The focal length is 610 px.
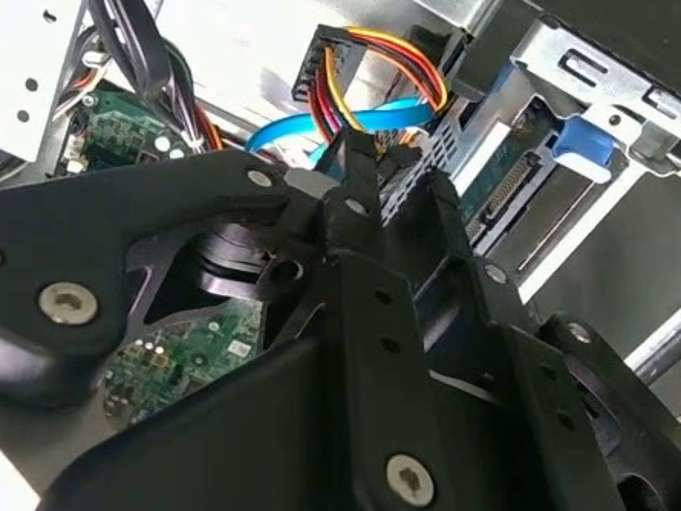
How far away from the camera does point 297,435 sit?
73 mm

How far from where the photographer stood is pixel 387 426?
0.228 ft

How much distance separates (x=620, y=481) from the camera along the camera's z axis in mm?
100

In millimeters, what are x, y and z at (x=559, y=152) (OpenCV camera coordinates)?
(60, -28, 164)

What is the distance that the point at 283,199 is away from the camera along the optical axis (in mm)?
114

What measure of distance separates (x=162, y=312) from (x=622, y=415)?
78 millimetres

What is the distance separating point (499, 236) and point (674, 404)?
0.268 feet

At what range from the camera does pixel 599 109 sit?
0.517 feet

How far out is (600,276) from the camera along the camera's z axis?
264 mm

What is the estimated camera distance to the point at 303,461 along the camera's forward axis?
0.070 meters

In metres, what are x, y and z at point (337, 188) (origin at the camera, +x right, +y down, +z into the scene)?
(-0.001, -0.014, 0.129)

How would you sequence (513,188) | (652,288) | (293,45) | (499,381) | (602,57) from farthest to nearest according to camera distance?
1. (293,45)
2. (652,288)
3. (513,188)
4. (602,57)
5. (499,381)

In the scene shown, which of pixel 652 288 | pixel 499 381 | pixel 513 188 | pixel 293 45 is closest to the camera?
pixel 499 381

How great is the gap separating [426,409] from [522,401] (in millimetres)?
19

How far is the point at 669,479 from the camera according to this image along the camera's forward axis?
94mm

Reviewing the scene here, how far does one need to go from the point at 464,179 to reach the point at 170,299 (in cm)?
11.2

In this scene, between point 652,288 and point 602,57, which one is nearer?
point 602,57

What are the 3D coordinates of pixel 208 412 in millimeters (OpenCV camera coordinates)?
(-15, 18, 70)

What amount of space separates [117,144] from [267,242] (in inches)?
9.75

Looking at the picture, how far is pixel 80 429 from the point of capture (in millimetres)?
68

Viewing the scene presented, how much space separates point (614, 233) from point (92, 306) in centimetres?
24.6

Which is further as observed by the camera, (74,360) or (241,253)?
(241,253)

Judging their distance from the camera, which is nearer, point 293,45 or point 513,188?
point 513,188
